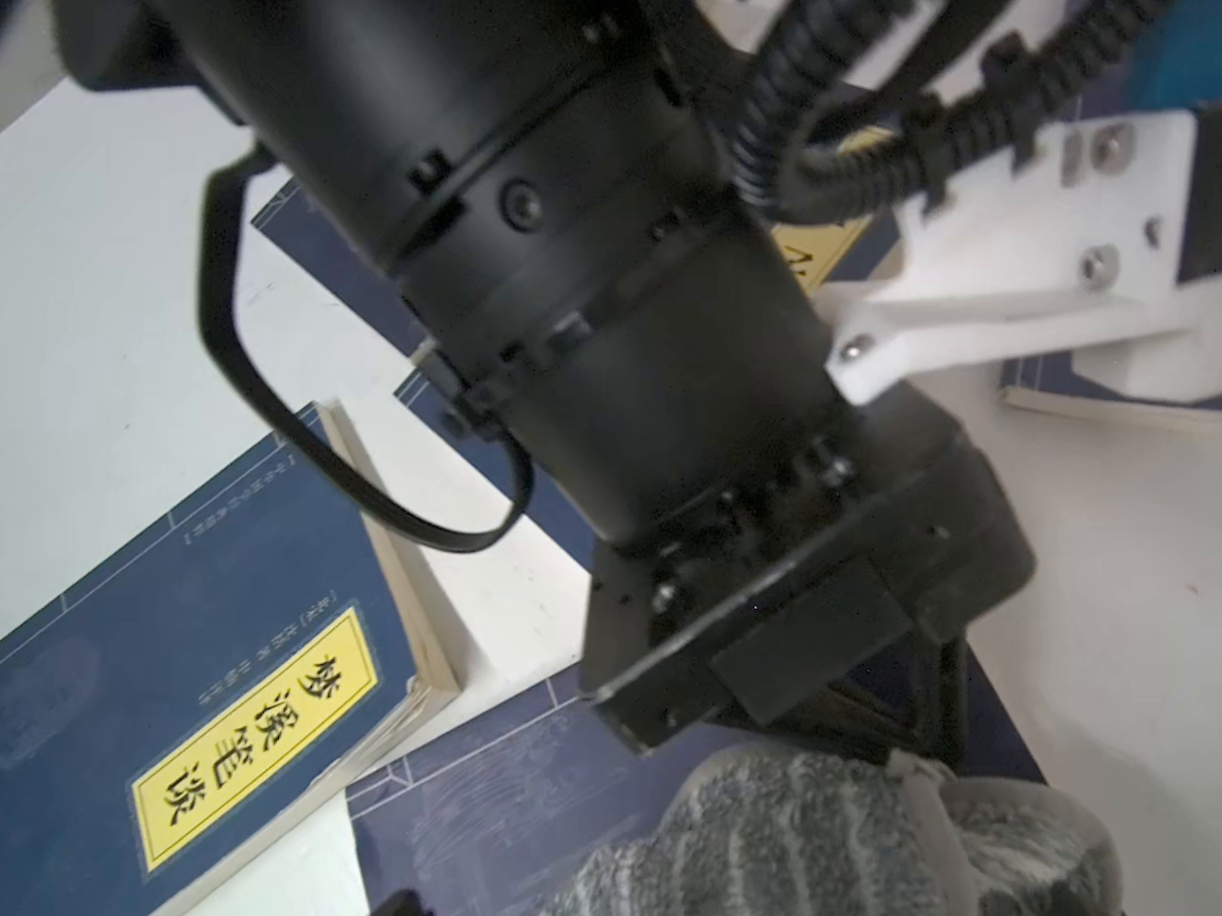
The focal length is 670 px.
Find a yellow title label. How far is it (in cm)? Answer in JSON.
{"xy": [291, 706], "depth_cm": 22.5}
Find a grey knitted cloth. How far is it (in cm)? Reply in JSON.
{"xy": [827, 898], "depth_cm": 11.5}
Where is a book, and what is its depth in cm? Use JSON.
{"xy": [198, 693], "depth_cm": 23.7}
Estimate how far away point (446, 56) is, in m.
0.094
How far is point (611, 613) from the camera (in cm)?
12.0
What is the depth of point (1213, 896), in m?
0.167
